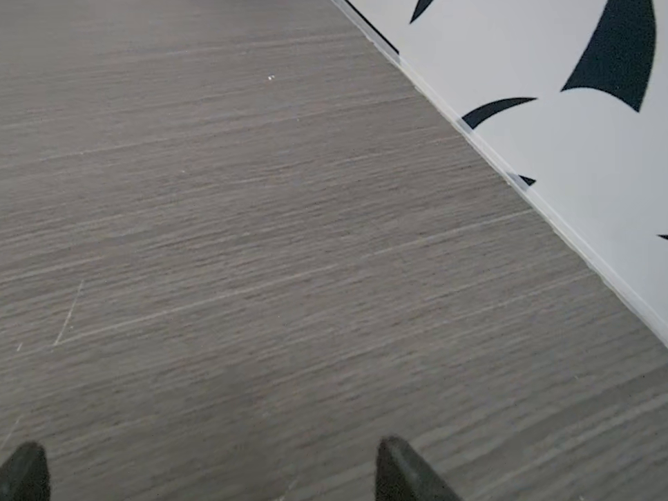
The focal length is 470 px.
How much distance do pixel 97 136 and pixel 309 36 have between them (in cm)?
18.6

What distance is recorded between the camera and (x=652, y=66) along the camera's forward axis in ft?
0.942

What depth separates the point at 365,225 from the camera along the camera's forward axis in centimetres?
24.1

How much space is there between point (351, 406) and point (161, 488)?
0.071m

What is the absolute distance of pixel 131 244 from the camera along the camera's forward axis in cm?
19.0

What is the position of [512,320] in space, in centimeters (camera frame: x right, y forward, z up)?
(7.2, 23.2, -2.7)

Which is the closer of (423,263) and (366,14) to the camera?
(423,263)

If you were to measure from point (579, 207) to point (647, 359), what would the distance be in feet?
0.408

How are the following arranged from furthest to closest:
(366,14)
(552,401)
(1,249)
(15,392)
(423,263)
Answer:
(366,14)
(423,263)
(552,401)
(1,249)
(15,392)

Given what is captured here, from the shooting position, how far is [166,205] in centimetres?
20.9

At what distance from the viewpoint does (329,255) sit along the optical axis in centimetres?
22.3

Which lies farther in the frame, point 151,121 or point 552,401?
point 151,121

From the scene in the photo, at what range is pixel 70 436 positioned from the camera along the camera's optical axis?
0.465 ft

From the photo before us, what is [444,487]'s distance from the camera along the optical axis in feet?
0.279

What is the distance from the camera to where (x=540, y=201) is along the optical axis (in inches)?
14.28

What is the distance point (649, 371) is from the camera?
236 millimetres

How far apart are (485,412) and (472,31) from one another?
27.5cm

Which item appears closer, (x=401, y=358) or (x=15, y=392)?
(x=15, y=392)

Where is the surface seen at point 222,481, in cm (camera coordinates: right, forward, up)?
(-3.6, 14.9, -6.7)

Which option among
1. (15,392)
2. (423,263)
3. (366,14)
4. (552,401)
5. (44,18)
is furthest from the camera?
(366,14)

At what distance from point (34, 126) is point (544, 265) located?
267 millimetres

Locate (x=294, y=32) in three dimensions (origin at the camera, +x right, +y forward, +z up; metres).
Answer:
(-0.031, 0.340, 0.154)

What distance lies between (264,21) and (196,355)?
266mm
